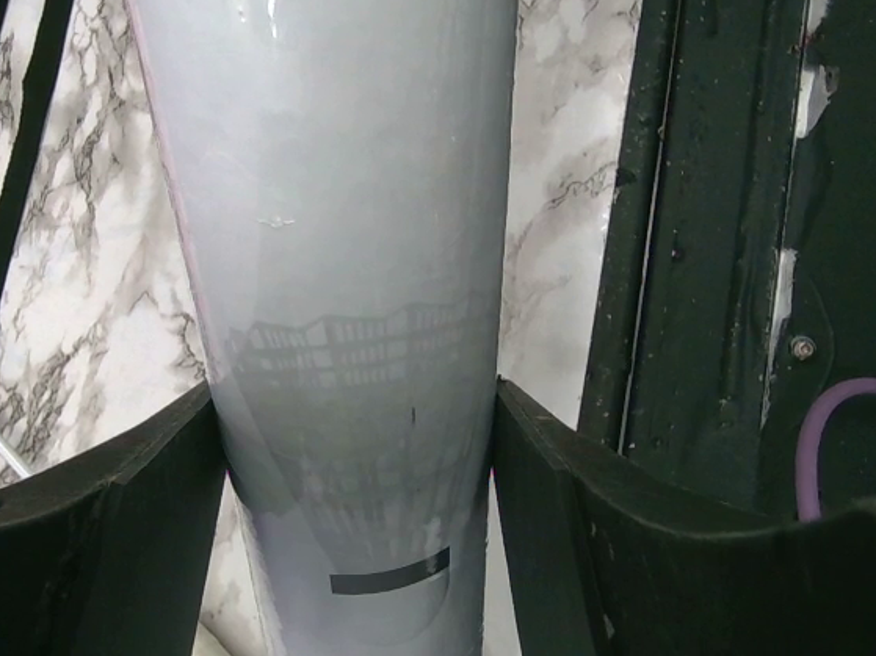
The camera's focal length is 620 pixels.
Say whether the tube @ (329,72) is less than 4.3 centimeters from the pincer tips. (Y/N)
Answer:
N
